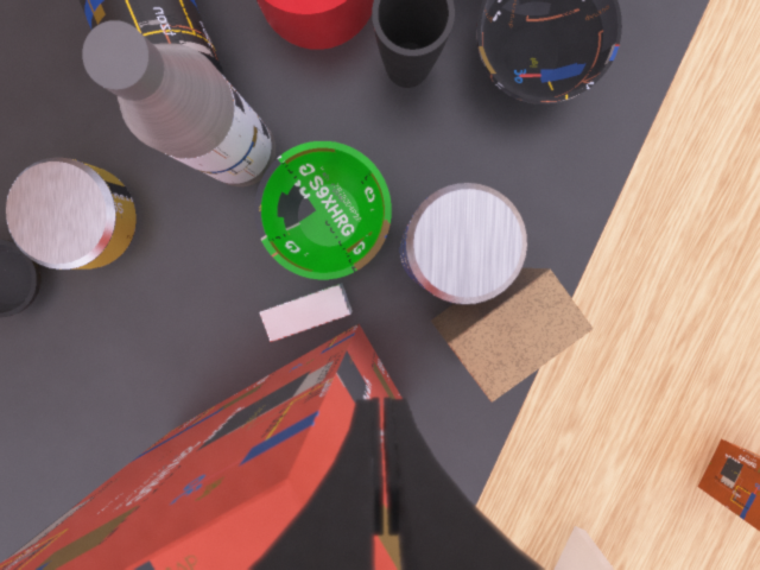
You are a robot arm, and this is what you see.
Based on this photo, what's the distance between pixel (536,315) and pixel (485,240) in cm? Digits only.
6.1

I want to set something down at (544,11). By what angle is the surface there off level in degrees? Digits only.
41

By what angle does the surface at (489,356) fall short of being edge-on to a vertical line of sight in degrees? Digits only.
90

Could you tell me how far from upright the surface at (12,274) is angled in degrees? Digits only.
90

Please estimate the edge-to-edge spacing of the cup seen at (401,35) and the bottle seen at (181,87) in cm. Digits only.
9.7

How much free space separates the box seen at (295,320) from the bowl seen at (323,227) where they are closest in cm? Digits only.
1.1

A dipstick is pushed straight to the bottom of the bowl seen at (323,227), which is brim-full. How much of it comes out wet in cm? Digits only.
3.0

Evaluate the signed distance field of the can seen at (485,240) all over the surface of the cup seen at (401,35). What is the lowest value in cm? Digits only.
9.3

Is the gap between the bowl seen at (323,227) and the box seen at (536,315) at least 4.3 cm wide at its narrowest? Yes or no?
yes

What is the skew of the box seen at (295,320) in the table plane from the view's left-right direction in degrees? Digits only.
19

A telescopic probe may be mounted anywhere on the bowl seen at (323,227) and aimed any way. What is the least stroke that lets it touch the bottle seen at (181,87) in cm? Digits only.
1.1

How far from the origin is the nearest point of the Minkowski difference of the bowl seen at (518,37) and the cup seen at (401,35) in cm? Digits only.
2.3

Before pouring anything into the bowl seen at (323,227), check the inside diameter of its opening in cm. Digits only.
9.2

